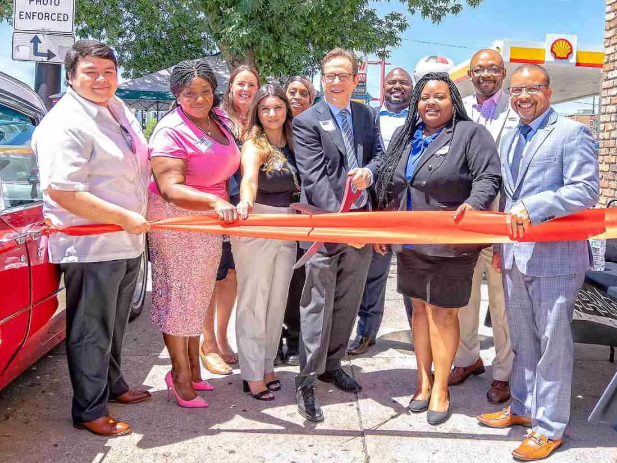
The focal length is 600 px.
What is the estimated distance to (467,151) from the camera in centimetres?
327

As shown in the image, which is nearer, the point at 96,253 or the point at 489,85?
the point at 96,253

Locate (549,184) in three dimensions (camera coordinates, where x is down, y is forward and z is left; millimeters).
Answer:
(-238, 2968, -1209)

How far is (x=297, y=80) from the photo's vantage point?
14.1ft

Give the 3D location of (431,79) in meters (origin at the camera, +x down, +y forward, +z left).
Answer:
(-0.86, 3.38, -0.70)

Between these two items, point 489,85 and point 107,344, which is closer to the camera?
point 107,344

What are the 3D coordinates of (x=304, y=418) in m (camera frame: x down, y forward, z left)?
(1.12, 3.56, 0.03)

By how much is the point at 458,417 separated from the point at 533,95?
1.90 m

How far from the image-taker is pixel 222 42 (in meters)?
12.1

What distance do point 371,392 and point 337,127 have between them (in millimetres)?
1745

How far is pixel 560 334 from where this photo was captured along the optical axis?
301cm

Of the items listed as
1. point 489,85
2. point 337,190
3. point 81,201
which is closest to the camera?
point 81,201

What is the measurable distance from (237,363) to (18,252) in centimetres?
197

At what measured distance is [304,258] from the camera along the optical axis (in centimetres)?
341

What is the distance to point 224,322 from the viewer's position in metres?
4.49

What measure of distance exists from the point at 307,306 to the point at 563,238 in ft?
4.99

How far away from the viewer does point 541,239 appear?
9.66 feet

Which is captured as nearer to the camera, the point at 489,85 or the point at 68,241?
the point at 68,241

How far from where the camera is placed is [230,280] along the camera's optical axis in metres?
4.52

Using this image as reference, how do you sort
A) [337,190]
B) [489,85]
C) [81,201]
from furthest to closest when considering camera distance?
[489,85]
[337,190]
[81,201]

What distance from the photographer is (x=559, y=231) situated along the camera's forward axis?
293 cm

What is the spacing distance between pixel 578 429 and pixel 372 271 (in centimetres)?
200

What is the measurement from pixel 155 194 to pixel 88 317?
792mm
